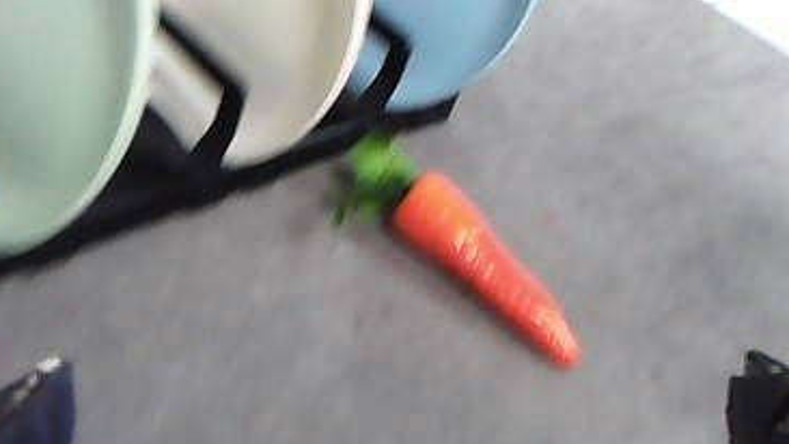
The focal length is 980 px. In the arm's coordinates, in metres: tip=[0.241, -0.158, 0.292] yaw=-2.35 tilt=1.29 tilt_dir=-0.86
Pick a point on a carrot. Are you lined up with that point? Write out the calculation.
Carrot: at (427, 210)
Where the gripper would land, going straight down: below the image
Offset right in the image ≈ 0.075 m
Offset up in the image ≈ 0.348 m
Image right, in the arm's axes = (cos(yaw), sin(yaw)) = (cos(-2.35), sin(-2.35)) = (-0.703, -0.711)
Image up, in the arm's axes = (-sin(yaw), cos(yaw)) = (0.711, -0.703)
Move = offset right × image right + offset up × image up = 0.075 × (-0.703, -0.711) + 0.348 × (0.711, -0.703) = (0.195, -0.298) m
New position = tip + move = (0.241, -0.158) + (0.195, -0.298) = (0.436, -0.456) m
Distance to move = √(0.195² + (-0.298)²) = 0.356 m
Lined up (within 0.02 m)? 0.356 ≥ 0.02, so no
